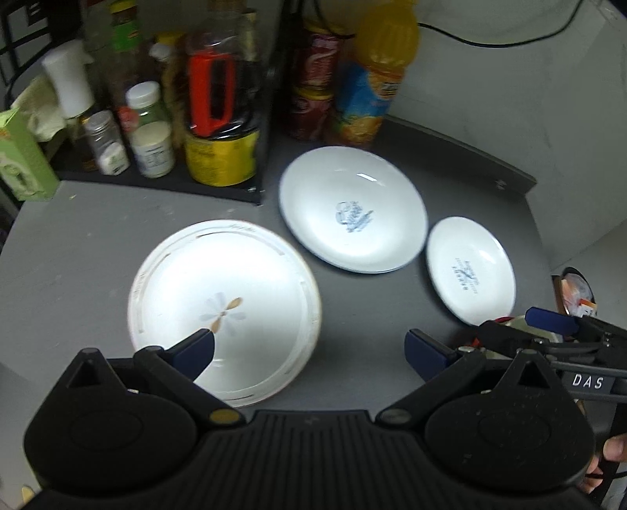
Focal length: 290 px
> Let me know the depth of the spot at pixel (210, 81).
22.2 centimetres
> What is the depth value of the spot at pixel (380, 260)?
35.1 centimetres
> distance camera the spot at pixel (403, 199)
39.1 centimetres
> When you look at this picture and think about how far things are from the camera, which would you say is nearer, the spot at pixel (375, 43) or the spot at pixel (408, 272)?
The spot at pixel (375, 43)
